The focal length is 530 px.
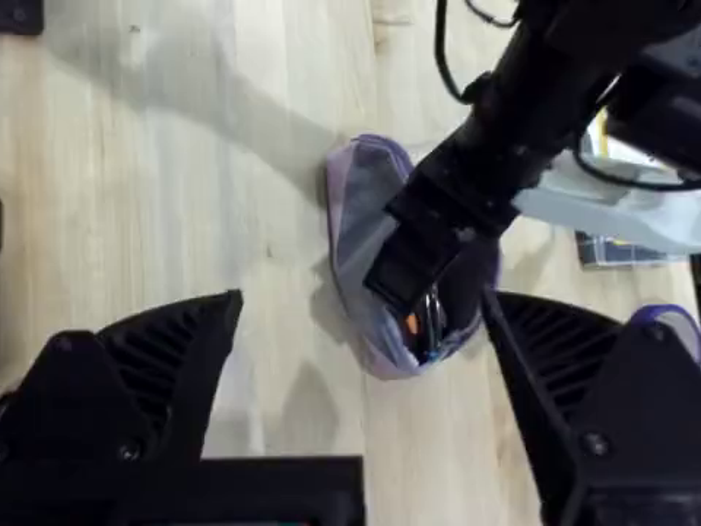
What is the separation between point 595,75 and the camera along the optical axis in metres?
0.24

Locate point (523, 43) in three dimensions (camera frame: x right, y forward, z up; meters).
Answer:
(0.084, 0.256, 0.106)

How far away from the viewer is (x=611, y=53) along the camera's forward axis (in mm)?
222

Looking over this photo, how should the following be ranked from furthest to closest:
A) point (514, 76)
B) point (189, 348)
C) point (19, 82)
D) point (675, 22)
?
point (19, 82) → point (514, 76) → point (675, 22) → point (189, 348)

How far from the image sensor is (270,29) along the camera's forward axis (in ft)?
1.62

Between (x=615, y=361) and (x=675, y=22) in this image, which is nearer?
(x=615, y=361)

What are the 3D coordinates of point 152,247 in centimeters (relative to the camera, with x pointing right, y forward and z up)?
(-15.9, 43.2, 1.2)

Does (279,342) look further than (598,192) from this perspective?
Yes

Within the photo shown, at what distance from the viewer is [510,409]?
532 mm

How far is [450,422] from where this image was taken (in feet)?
1.66

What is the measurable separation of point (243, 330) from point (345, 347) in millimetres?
92

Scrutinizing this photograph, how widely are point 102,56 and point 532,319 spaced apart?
42.4 centimetres

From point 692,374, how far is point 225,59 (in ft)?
1.48

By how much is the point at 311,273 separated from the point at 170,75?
0.684 ft

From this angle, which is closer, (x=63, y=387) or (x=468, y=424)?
(x=63, y=387)

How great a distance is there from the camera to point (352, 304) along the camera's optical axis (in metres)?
0.47

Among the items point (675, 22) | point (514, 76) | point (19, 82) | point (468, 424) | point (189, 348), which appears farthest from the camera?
point (468, 424)

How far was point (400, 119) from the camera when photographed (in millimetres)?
532

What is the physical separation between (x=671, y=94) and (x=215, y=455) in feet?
1.28

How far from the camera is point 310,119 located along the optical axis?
0.50 m

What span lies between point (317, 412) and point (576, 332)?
35.0cm

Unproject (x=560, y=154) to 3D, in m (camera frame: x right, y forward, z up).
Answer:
(0.124, 0.315, 0.065)

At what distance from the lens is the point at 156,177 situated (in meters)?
0.44
